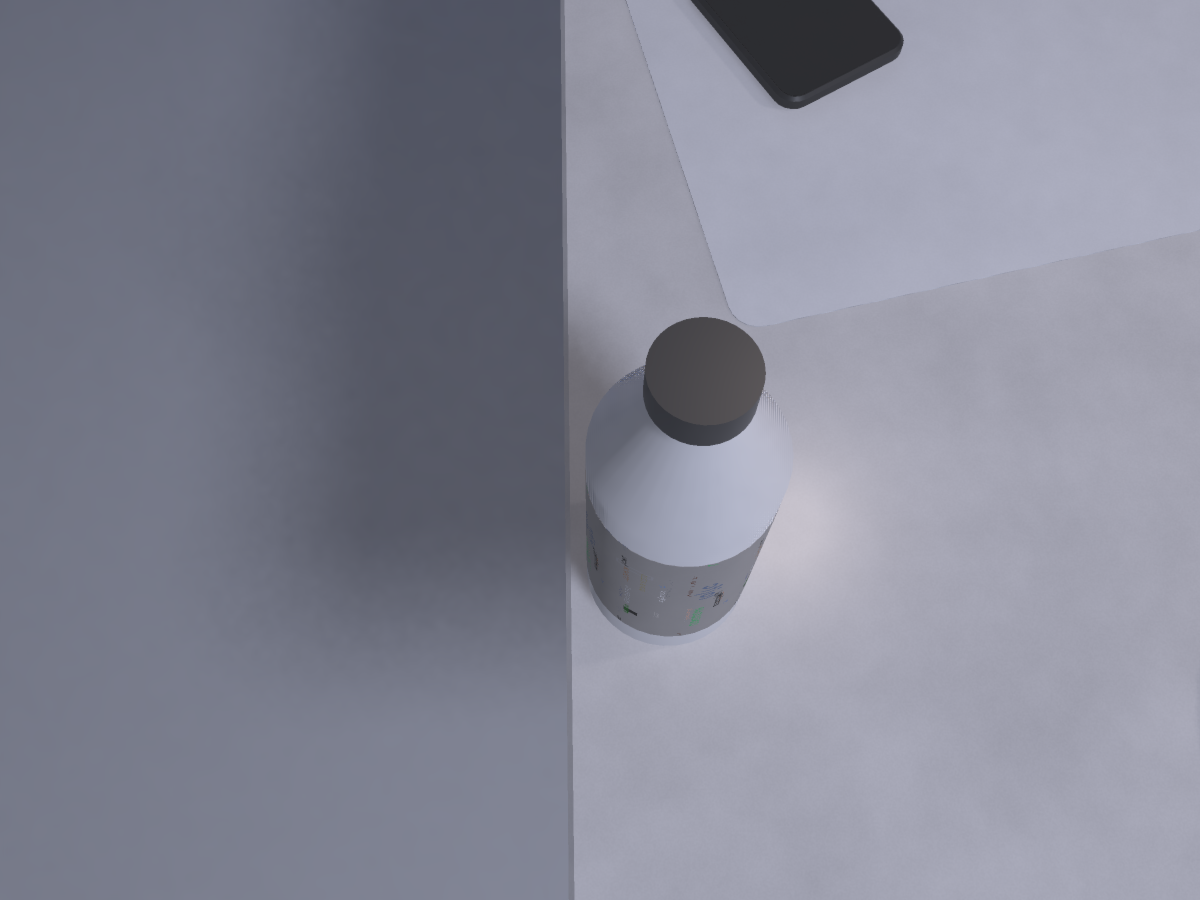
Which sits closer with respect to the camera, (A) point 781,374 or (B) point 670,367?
(B) point 670,367

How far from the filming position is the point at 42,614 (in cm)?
125.7

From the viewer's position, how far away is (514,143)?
4.925 feet

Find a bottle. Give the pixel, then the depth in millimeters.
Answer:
(683, 483), 307 millimeters

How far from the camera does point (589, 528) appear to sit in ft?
1.22

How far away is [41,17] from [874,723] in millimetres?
1596

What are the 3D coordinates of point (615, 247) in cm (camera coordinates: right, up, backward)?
(0.7, 8.7, -49.8)

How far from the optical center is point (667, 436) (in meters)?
0.30

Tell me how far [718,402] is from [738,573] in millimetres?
97

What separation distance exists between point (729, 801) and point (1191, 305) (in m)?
0.29

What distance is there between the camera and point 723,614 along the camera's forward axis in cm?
41.6

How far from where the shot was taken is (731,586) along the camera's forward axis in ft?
1.24

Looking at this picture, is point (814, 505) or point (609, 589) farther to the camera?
point (814, 505)

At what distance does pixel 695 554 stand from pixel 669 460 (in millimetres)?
37

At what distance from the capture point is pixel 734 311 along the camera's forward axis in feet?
1.59

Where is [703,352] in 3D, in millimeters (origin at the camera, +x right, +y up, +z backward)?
(26, 24, -289)

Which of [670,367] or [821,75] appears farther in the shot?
[821,75]

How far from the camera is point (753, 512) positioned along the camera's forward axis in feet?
1.05
